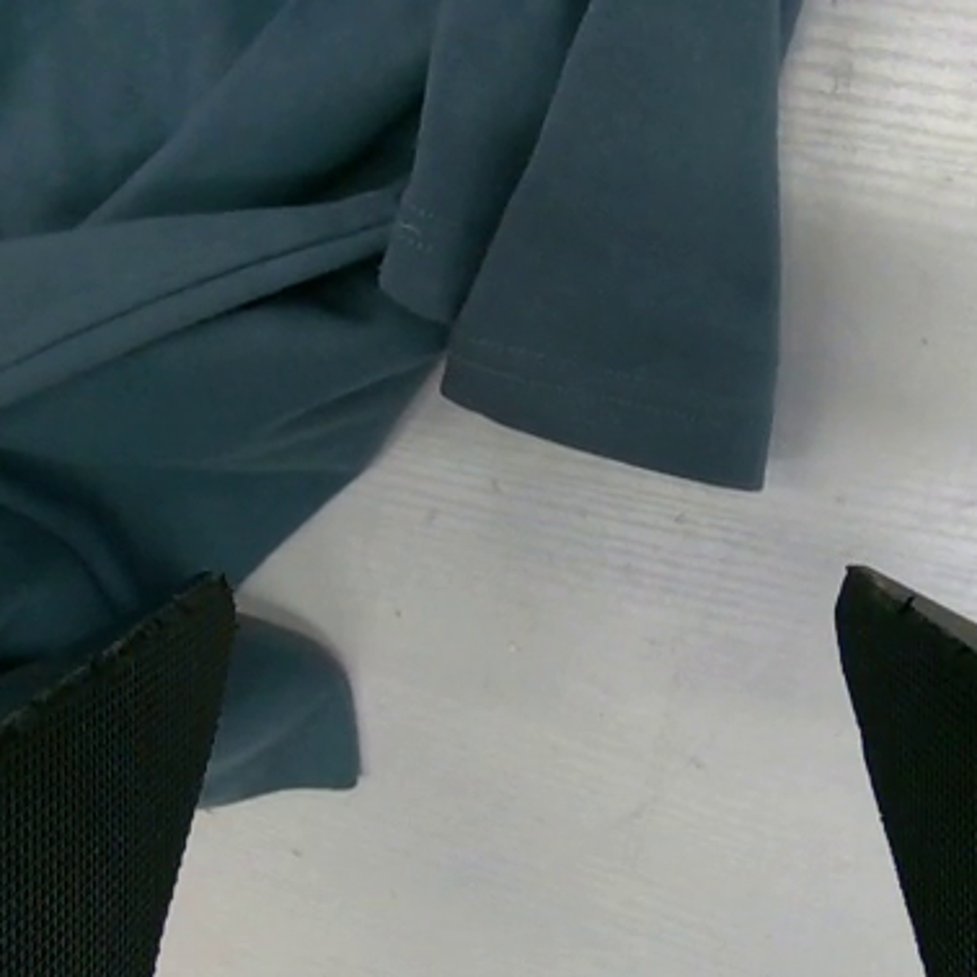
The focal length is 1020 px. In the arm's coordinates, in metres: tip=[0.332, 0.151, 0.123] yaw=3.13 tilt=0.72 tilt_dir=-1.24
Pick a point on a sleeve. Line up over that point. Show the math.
Sleeve: at (644, 306)
Going straight down, the gripper lands at: (634, 467)
Error right in the picture: about 0.003 m
Error up in the picture: about 0.035 m
Picture right, in the arm's axes = (cos(yaw), sin(yaw)) = (cos(3.13), sin(3.13)) = (-1.000, 0.012)
Picture up, in the arm's axes = (-sin(yaw), cos(yaw)) = (-0.012, -1.000)
Move = error right * picture right + error up * picture up = 0.003 * (-1.000, 0.012) + 0.035 * (-0.012, -1.000) = (-0.003, -0.035) m
Target = tip + move = (0.332, 0.151) + (-0.003, -0.035) = (0.329, 0.116) m
Distance to move = sqrt((-0.003)^2 + (-0.035)^2) = 0.035 m
Lined up already (within 0.02 m)? 0.035 >= 0.02, so no
